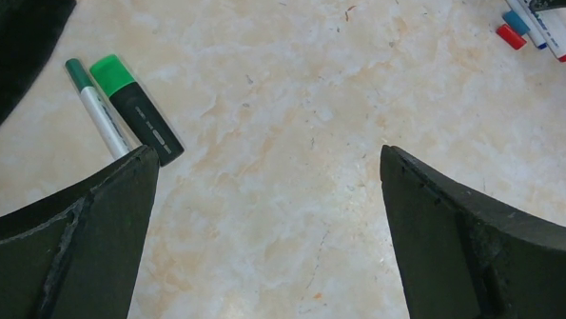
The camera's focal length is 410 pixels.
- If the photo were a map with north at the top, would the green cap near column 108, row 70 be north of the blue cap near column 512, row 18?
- no
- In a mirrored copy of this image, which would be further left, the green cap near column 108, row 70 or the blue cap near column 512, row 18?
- the blue cap
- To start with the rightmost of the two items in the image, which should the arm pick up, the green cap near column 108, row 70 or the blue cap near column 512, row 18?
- the blue cap
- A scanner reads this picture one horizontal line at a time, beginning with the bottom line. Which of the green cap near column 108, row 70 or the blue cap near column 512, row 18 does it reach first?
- the green cap
